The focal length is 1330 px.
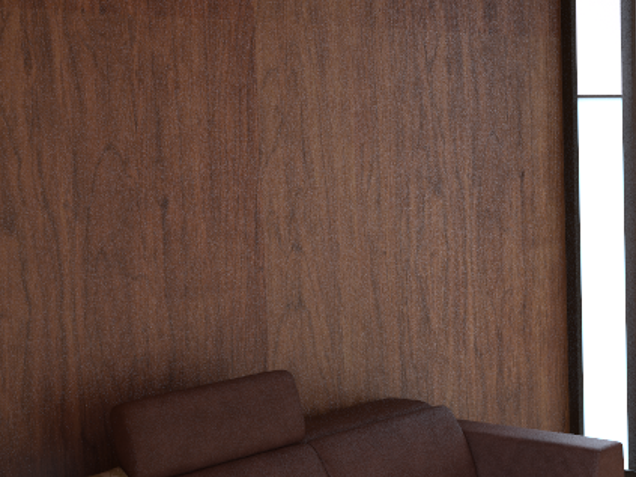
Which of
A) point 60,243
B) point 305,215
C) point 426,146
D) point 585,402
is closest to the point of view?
point 60,243

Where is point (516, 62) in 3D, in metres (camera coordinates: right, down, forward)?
(0.72, -0.64, 4.95)

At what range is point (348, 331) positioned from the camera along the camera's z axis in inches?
168

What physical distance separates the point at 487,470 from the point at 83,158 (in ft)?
5.30

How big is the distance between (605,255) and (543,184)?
0.36 meters

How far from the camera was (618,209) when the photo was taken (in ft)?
16.6

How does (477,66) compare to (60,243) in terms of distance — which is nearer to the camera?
(60,243)

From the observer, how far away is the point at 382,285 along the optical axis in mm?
4390

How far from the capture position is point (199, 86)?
377cm

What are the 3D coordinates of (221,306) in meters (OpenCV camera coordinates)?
(-0.28, 0.20, 3.85)

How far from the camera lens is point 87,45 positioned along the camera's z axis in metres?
3.47

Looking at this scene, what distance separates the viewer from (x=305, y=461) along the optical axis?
12.1 feet

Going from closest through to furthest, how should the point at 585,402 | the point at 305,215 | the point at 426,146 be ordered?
the point at 305,215 < the point at 426,146 < the point at 585,402

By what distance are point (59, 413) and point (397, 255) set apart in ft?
4.75

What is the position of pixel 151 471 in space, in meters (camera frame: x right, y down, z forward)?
(-0.42, 0.59, 3.32)

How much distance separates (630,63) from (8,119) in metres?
2.59

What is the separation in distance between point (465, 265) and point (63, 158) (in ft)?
5.87

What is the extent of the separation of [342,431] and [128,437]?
83 cm

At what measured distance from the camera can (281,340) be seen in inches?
159

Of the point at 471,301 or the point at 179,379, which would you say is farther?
the point at 471,301

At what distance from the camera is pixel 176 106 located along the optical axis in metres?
3.71

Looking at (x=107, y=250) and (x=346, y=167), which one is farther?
(x=346, y=167)

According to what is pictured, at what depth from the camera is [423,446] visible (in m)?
4.02
